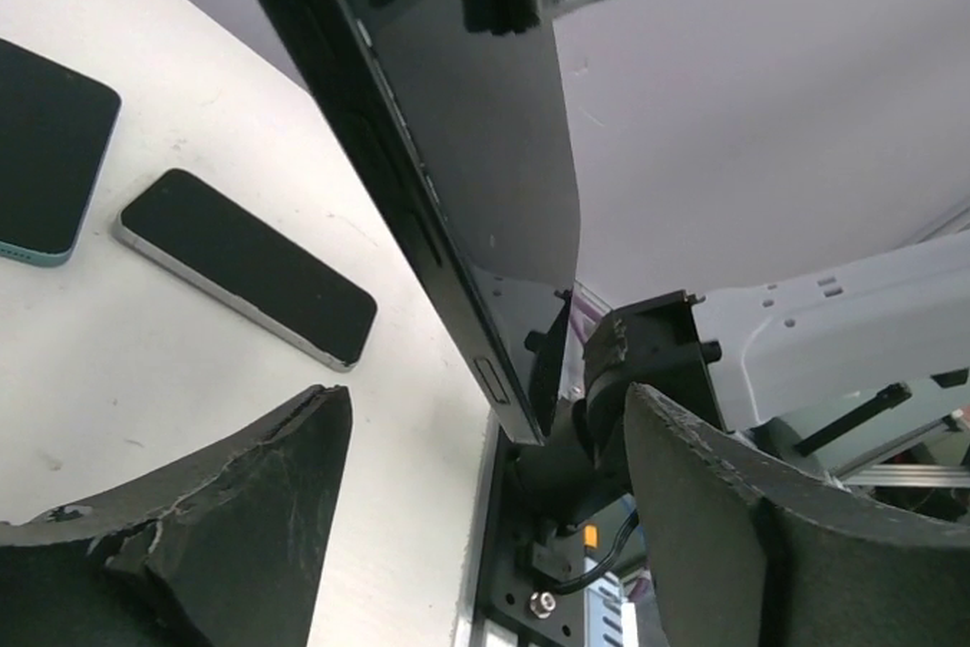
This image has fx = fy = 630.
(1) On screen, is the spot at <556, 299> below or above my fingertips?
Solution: Above
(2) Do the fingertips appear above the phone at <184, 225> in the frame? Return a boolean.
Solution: False
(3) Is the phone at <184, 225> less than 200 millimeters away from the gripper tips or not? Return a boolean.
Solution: False
